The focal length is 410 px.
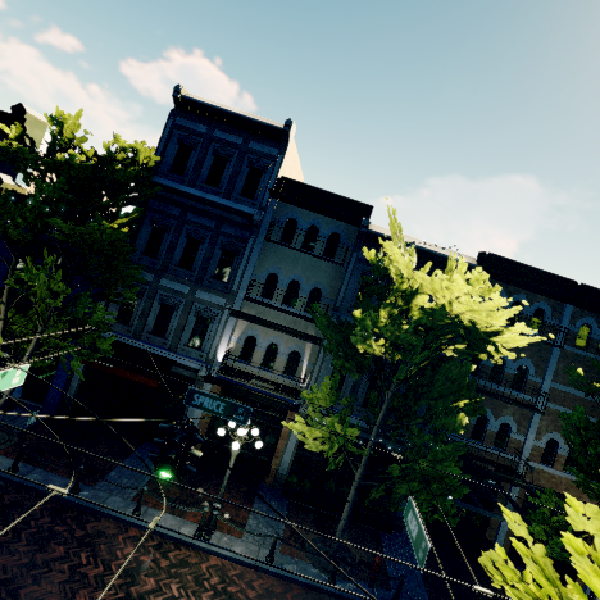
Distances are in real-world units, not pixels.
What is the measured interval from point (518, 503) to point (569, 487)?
87.5 inches

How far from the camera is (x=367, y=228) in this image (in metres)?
16.3

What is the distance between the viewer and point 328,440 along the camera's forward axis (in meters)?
13.0

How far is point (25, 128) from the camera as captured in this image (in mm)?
17311

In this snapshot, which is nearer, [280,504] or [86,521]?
[86,521]

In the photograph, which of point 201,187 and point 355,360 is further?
point 201,187

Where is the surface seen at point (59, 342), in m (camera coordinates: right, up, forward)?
(-8.50, -1.43, 15.51)

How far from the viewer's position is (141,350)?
17575mm

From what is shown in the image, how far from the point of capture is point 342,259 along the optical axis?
1615cm

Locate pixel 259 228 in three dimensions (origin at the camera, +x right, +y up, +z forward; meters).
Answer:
(-1.69, 3.08, 17.38)

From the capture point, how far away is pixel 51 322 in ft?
52.5

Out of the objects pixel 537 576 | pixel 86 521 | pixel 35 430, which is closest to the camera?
pixel 537 576

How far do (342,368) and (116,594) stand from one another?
25.5 feet

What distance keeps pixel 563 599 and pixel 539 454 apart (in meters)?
18.6

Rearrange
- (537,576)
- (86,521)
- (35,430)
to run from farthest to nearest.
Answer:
(35,430) > (86,521) > (537,576)

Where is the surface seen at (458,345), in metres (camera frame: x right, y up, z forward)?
(4.83, -1.35, 12.35)

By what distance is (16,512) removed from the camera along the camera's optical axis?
41.2ft

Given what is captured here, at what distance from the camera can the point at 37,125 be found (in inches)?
697

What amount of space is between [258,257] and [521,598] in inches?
640

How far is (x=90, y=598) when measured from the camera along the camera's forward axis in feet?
35.1

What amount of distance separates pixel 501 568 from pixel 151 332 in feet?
57.9

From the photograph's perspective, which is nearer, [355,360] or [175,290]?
[355,360]

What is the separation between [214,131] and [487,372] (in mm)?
15502
